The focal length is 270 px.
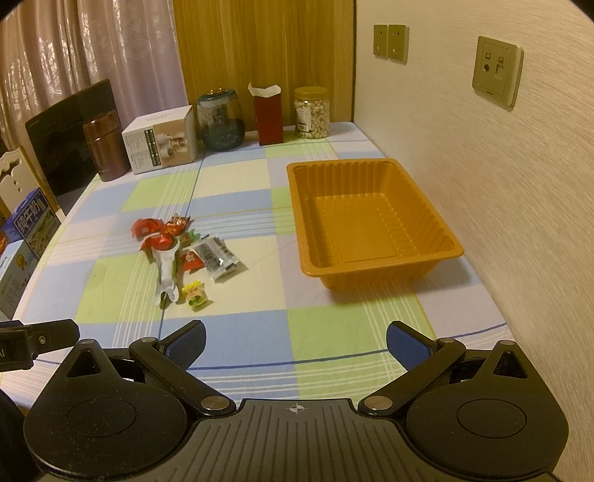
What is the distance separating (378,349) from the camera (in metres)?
0.307

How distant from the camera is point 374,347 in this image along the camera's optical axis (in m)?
0.309

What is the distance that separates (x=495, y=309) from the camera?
1.061ft

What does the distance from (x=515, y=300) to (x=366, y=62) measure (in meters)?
0.689

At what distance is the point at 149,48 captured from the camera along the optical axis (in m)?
1.102

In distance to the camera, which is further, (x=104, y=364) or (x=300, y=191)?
(x=300, y=191)

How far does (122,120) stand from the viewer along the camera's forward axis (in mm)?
1372

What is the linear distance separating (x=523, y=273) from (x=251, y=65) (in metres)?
0.810

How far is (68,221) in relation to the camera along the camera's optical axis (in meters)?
0.544

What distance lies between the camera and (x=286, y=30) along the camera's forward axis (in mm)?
593

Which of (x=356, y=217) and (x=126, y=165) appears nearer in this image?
(x=356, y=217)

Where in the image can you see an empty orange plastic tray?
(366, 219)

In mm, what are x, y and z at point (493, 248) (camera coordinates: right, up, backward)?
(288, 12, -332)

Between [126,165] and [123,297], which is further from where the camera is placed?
[126,165]

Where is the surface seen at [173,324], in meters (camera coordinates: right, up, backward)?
(-0.165, -0.092, -0.346)

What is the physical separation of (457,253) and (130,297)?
476 mm

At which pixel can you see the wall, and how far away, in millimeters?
(483,148), 313 millimeters

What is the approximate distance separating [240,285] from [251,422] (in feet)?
1.129

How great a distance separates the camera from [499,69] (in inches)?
8.70
